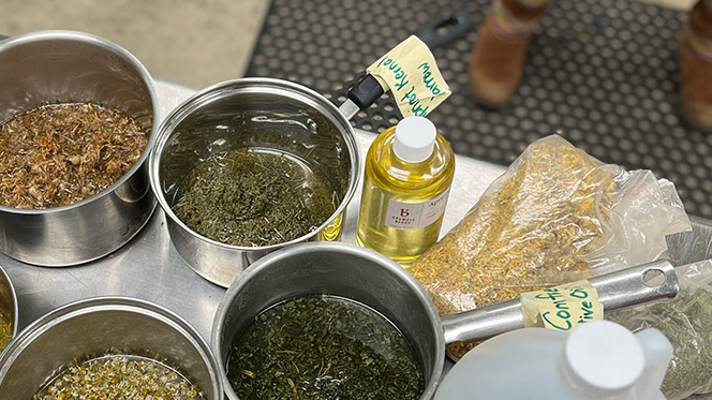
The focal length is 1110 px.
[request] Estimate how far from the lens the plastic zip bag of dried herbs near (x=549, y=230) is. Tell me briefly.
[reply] I'd estimate 85.2cm.
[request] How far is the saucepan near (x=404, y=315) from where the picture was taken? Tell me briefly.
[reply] Its depth is about 81.6cm.
